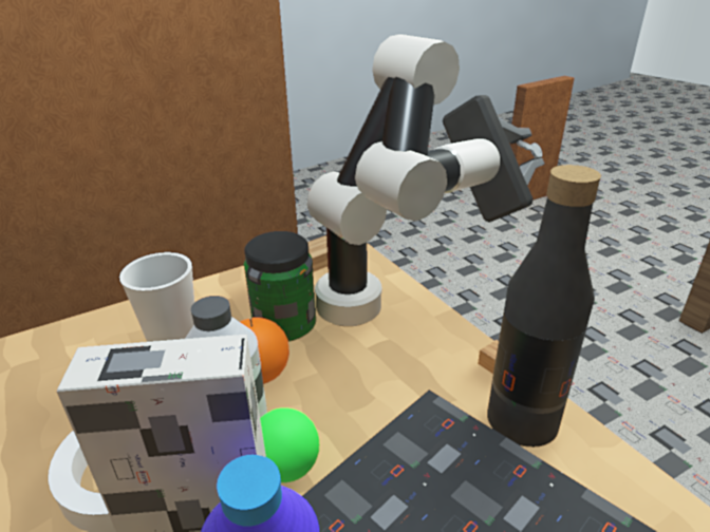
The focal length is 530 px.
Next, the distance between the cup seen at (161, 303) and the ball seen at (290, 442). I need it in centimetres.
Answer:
18.8 centimetres
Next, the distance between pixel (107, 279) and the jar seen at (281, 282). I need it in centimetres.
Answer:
47.6 centimetres
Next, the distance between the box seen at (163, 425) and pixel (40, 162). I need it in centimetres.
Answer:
60.7 centimetres
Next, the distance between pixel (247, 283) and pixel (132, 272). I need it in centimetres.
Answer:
11.5 centimetres
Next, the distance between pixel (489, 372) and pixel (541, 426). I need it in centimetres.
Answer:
9.5 centimetres
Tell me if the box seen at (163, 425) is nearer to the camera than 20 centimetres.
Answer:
No
